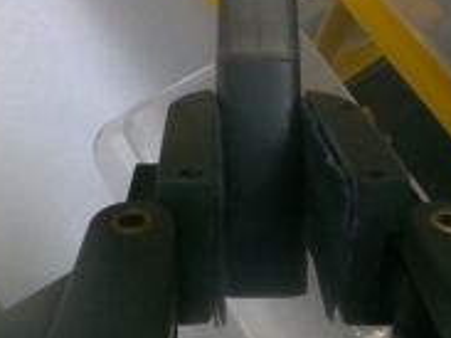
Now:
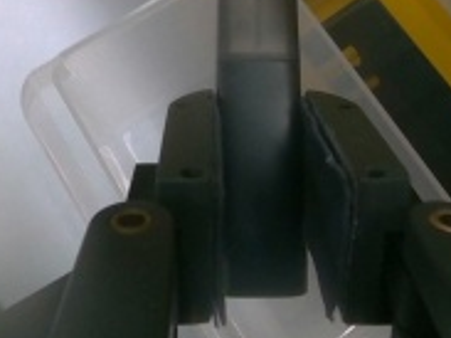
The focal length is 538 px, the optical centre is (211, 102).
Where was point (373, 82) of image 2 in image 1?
[387, 138]
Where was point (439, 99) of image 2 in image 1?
[447, 155]
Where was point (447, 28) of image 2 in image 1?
out of view
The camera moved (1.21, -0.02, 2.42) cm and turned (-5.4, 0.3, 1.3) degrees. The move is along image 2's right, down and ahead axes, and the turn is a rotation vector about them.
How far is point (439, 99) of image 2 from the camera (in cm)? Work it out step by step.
In image 1: (447, 155)
Lens distortion: small
With the camera's turn undone = (447, 155) rotated by (5.4, -0.3, -1.3) degrees = (443, 99)
Shift in x = 443 - 439 = 4 px, too small to triangulate
Depth ~ 22.8 cm
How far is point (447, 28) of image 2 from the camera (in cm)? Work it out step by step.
In image 1: out of view, so can't triangulate
Depth ~ 12.5 cm
